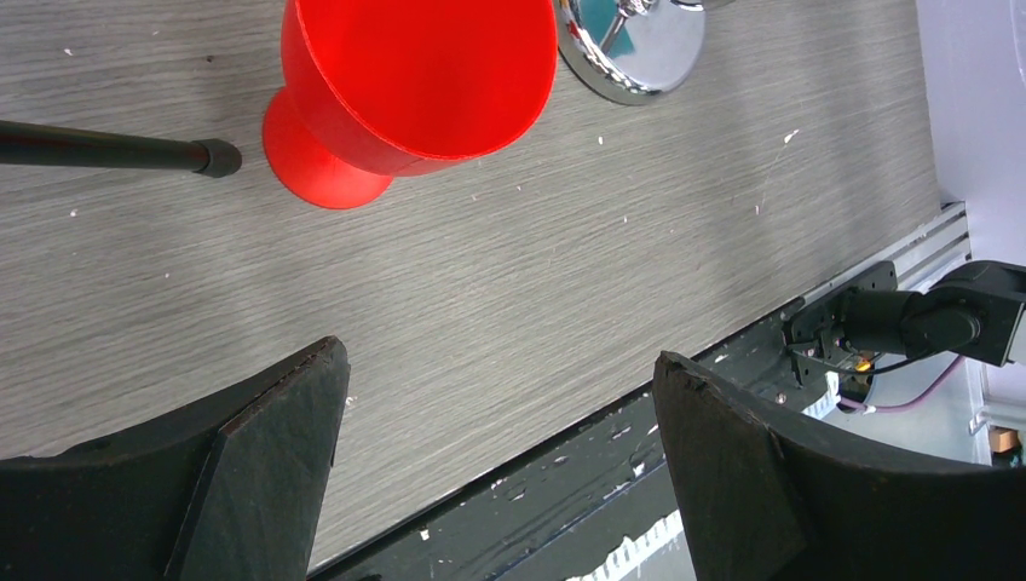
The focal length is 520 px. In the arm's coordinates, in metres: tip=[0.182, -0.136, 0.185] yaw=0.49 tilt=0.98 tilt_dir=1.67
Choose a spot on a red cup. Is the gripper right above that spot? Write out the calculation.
Red cup: pixel (418, 78)
Where the gripper would land: (357, 324)
Offset right in the image ≈ 0.002 m
Offset up in the image ≈ 0.109 m
Image right, in the arm's axes = (cos(yaw), sin(yaw)) = (cos(0.49), sin(0.49)) = (0.882, 0.471)
Image up, in the arm's axes = (-sin(yaw), cos(yaw)) = (-0.471, 0.882)
Move = offset right · image right + offset up · image up = 0.002 · (0.882, 0.471) + 0.109 · (-0.471, 0.882) = (-0.050, 0.097) m
Target = tip + move = (0.182, -0.136) + (-0.050, 0.097) = (0.132, -0.039) m
Distance to move = √((-0.050)² + 0.097²) = 0.109 m
Lined up (within 0.02 m)? 0.109 ≥ 0.02, so no
